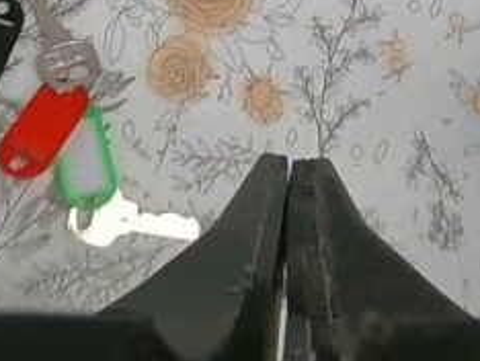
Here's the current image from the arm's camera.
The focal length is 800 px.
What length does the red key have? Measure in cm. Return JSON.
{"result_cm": 4.0}
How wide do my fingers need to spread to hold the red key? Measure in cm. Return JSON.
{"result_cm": 2.2}
